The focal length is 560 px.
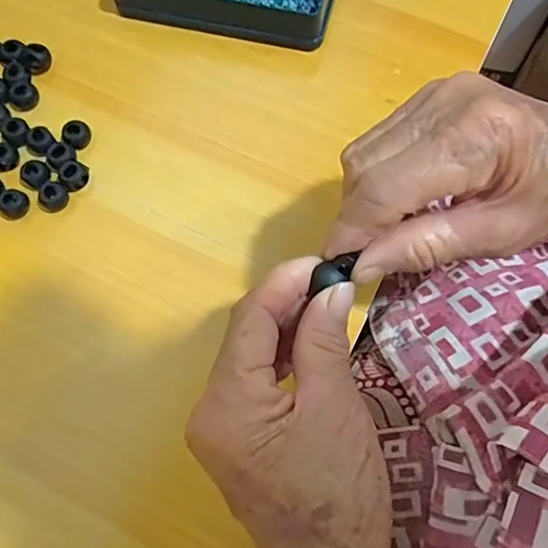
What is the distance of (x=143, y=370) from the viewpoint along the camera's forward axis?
1.046 feet

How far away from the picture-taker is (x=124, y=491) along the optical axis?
300 mm

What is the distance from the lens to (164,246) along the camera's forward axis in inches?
13.33

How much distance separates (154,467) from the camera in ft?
0.993

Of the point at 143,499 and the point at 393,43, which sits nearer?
the point at 143,499

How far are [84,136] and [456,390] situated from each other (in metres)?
0.270

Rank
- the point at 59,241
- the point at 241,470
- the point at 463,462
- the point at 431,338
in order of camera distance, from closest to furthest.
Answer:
the point at 241,470
the point at 463,462
the point at 431,338
the point at 59,241

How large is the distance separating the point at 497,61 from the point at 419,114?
0.737 meters

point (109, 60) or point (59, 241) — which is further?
point (109, 60)

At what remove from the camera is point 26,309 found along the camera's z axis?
0.332 m

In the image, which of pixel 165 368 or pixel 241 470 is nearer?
pixel 241 470

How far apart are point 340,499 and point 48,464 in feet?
0.609

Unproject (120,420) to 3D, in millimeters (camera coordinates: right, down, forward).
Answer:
(-85, 81, 312)

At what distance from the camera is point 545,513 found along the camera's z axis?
181mm

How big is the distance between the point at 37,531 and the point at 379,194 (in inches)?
9.76

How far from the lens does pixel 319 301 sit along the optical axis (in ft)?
0.757

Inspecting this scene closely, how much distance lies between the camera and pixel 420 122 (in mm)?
213

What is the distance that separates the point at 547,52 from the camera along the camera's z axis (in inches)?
29.91

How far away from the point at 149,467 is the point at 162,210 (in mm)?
149

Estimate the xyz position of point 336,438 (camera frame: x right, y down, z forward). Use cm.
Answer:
(2.2, 5.9, 20.2)

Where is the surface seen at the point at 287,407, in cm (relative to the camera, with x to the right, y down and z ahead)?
(0.5, 4.9, 20.7)

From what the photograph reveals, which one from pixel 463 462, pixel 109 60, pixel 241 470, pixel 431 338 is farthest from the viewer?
pixel 109 60

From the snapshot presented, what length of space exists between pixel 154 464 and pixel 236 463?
0.122 m
